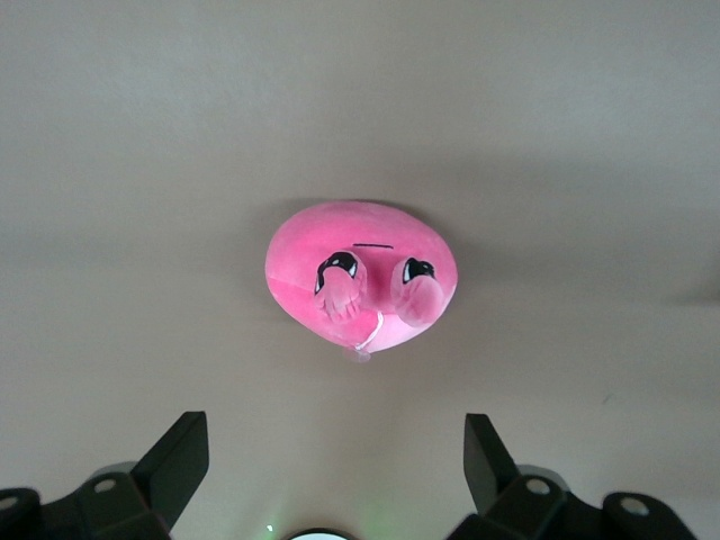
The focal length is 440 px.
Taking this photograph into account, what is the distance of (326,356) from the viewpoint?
0.56 metres

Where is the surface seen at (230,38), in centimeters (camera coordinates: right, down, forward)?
(-13.3, -23.5, 43.1)

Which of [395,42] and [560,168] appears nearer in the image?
[395,42]

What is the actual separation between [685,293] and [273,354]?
52.7 cm

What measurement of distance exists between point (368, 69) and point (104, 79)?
0.27m

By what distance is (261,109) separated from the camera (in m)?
0.46

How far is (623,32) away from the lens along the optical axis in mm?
443

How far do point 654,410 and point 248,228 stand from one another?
60.0 cm

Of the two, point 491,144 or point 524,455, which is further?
point 524,455

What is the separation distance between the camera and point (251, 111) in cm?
45.5

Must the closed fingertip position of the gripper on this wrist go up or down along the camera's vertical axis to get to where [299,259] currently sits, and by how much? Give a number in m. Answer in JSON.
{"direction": "up", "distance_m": 0.076}

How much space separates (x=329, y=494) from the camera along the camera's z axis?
0.63 m

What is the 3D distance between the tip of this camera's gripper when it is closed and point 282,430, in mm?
464

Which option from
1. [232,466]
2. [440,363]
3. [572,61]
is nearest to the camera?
[572,61]

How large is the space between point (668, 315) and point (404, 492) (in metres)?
0.43

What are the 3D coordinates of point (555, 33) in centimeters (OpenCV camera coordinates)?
(19.6, -24.7, 44.1)

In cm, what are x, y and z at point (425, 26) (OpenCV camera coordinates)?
(6.2, -24.9, 43.4)

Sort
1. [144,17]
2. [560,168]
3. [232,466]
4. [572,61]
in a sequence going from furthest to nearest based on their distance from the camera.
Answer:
1. [232,466]
2. [560,168]
3. [572,61]
4. [144,17]

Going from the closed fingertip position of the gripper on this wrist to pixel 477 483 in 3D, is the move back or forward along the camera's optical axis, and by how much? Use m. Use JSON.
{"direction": "back", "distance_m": 0.034}

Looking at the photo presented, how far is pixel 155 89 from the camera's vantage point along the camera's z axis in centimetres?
44.4

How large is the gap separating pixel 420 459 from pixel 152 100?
560 mm

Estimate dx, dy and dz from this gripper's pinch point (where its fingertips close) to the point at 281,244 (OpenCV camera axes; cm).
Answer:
(-6.8, -9.1, 25.7)

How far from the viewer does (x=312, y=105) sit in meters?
0.46

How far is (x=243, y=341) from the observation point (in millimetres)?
544

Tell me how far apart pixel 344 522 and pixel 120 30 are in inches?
27.04

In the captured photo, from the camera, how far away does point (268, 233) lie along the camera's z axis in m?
0.50
